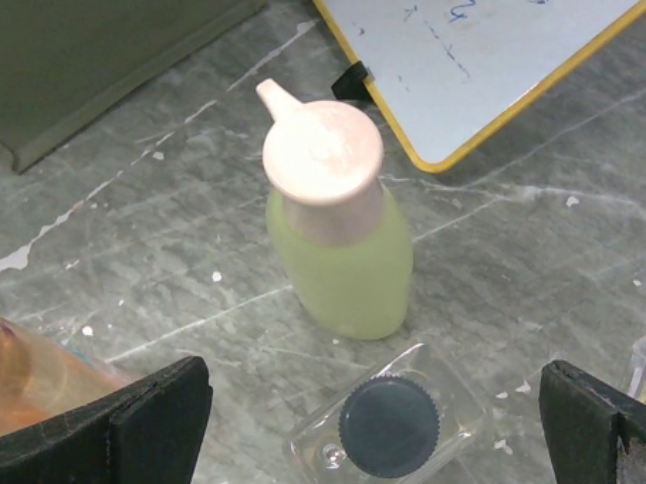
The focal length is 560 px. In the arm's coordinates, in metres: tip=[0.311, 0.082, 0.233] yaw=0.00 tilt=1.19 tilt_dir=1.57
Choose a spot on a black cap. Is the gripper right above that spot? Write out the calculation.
Black cap: at (389, 416)
Spot straight below the gripper: (385, 392)
Gap right in the image ≈ 0.002 m
Gap up in the image ≈ -0.008 m
Image right, in the arm's axes = (cos(yaw), sin(yaw)) = (cos(0.00), sin(0.00)) = (1.000, 0.000)
Image up, in the arm's axes = (-sin(yaw), cos(yaw)) = (0.000, 1.000)
Move = gap right × image right + gap up × image up = 0.002 × (1.000, 0.000) + (-0.008) × (0.000, 1.000) = (0.002, -0.008) m
New position = tip + move = (0.311, 0.082) + (0.002, -0.008) = (0.313, 0.074) m
Length of the move = √(0.002² + (-0.008)²) = 0.008 m
Lined up (within 0.02 m)? 0.008 < 0.02, so yes
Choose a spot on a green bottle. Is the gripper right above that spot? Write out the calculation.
Green bottle: at (338, 232)
Spot straight below the gripper: (385, 392)
Gap right in the image ≈ -0.021 m
Gap up in the image ≈ 0.074 m
Image right, in the arm's axes = (cos(yaw), sin(yaw)) = (cos(0.00), sin(0.00)) = (1.000, 0.000)
Image up, in the arm's axes = (-sin(yaw), cos(yaw)) = (0.000, 1.000)
Move = gap right × image right + gap up × image up = -0.021 × (1.000, 0.000) + 0.074 × (0.000, 1.000) = (-0.021, 0.074) m
New position = tip + move = (0.311, 0.082) + (-0.021, 0.074) = (0.290, 0.156) m
Length of the move = √((-0.021)² + 0.074²) = 0.077 m
Lined up (within 0.02 m)? 0.077 ≥ 0.02, so no
